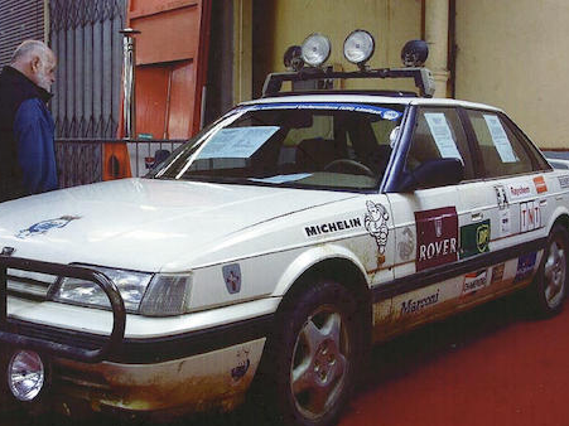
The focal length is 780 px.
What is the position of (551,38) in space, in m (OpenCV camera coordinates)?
(2.14, -1.40, 6.39)

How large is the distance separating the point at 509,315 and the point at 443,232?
169cm

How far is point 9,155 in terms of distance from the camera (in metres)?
3.92

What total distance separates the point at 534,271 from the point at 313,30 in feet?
15.0

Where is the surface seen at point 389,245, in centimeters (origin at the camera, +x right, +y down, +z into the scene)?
(43, 13, 321)

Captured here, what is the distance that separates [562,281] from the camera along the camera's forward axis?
500 cm

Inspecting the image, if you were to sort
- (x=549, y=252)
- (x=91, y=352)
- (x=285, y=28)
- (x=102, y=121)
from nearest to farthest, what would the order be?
(x=91, y=352) < (x=549, y=252) < (x=285, y=28) < (x=102, y=121)

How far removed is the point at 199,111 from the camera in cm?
951

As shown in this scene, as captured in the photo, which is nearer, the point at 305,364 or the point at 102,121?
the point at 305,364

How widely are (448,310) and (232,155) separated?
1263mm

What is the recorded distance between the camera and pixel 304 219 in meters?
2.82

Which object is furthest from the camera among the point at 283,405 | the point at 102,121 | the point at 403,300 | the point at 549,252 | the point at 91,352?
the point at 102,121

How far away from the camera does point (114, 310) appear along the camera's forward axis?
2181mm

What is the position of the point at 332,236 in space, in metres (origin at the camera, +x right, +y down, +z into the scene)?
(0.18, 0.09, 2.90)

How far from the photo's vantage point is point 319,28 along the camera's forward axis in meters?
8.30

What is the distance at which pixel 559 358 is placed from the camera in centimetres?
407

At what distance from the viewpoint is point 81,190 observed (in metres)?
3.47

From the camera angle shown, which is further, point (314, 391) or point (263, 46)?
point (263, 46)

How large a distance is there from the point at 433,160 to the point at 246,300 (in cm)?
127

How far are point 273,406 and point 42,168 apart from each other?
1920 mm

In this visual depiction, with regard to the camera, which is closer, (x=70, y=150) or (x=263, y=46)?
(x=263, y=46)

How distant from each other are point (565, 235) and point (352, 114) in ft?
6.55

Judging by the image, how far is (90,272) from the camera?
2223mm
